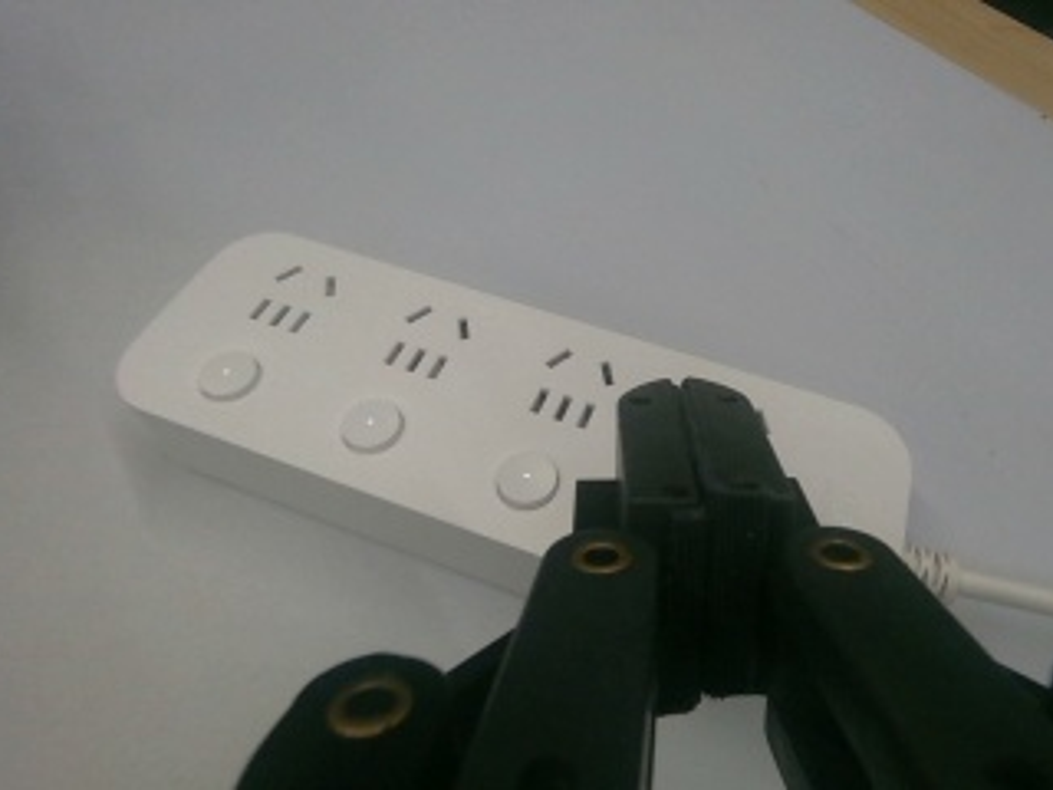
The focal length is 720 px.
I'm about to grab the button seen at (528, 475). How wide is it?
1.4 cm

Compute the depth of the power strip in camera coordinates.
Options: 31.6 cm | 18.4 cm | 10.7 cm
18.4 cm

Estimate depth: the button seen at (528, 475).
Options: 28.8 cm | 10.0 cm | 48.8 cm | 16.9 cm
16.9 cm

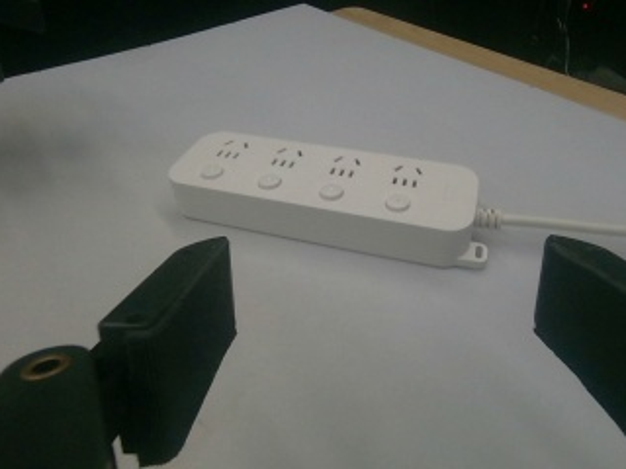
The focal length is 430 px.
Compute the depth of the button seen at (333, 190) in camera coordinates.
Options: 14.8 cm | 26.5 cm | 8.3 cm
26.5 cm

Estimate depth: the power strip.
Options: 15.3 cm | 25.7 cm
25.7 cm

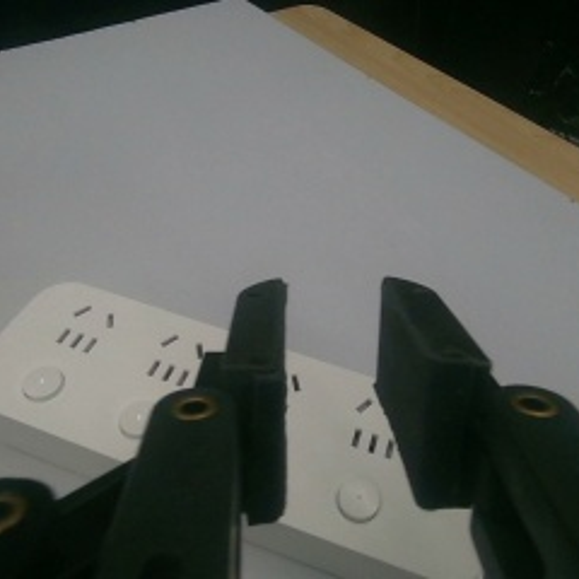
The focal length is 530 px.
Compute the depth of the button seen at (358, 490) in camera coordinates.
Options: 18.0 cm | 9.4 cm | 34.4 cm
18.0 cm

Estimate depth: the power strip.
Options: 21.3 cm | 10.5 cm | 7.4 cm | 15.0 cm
21.3 cm

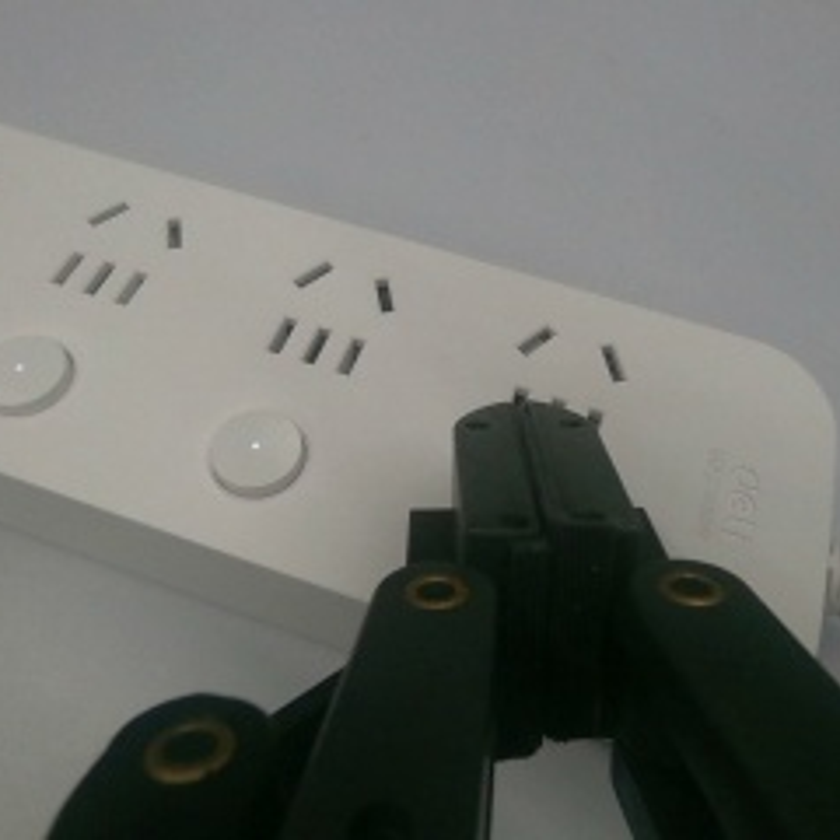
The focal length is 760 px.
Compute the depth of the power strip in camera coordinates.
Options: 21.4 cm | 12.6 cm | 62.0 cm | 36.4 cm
12.6 cm

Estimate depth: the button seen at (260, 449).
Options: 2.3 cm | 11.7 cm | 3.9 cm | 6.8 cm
11.7 cm

